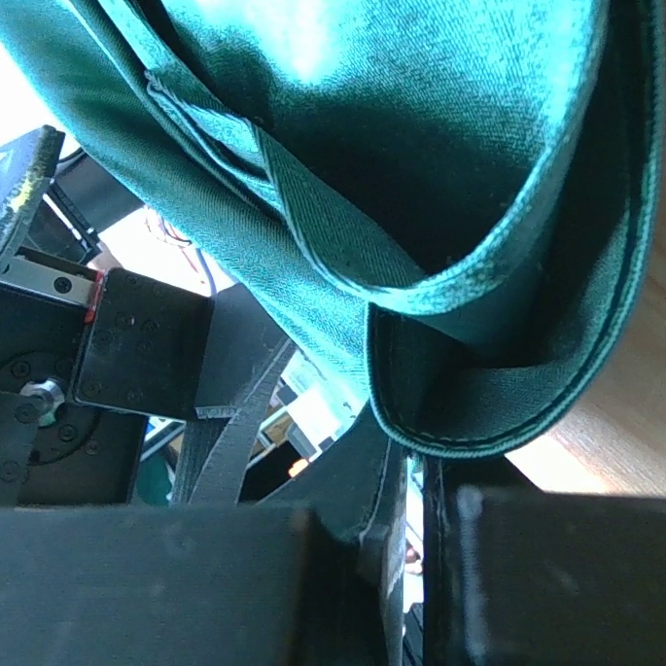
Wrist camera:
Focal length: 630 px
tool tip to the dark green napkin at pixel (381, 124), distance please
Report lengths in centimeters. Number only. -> 7.4
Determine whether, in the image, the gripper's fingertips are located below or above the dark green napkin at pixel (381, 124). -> below
